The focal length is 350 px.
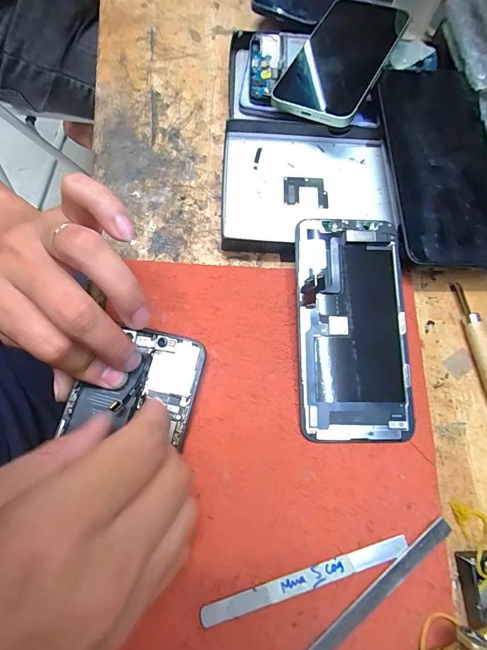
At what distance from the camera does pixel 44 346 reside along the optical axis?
0.174m

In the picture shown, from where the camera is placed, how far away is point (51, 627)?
0.331 ft

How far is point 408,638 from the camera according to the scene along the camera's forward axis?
0.178 metres

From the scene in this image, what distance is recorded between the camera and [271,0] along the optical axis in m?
0.287

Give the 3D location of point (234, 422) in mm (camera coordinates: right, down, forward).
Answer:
(-5, 58, 210)

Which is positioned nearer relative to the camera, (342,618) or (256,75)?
(342,618)

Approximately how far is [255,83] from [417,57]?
13.6 centimetres

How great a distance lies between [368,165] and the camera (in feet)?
0.893

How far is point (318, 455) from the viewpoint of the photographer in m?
0.205

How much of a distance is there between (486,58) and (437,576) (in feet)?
1.124

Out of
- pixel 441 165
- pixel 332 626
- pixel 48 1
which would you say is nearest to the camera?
pixel 332 626

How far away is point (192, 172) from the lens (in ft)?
0.888

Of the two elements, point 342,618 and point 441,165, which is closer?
point 342,618

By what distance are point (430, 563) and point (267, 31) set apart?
15.45 inches

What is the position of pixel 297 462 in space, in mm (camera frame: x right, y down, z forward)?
(31, 80, 204)

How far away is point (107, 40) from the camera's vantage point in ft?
1.001

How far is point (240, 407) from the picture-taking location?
21.3 centimetres

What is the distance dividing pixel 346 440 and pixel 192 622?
0.402 ft

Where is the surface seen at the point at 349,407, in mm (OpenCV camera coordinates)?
(63, 49, 211)

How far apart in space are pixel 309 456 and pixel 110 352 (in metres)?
0.127

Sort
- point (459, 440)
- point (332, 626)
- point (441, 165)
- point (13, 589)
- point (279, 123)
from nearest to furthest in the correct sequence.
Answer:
point (13, 589)
point (332, 626)
point (459, 440)
point (279, 123)
point (441, 165)

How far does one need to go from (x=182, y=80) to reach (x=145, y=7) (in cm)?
9.0
